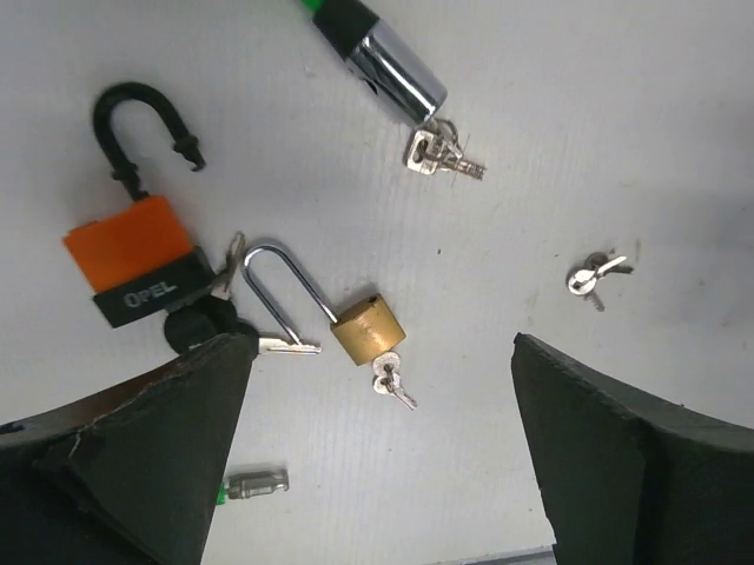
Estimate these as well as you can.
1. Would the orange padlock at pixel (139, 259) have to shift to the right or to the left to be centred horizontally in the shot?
right
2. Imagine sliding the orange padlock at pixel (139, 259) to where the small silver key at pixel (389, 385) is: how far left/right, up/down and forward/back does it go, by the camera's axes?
right 101 mm / down 65 mm / forward 72 mm
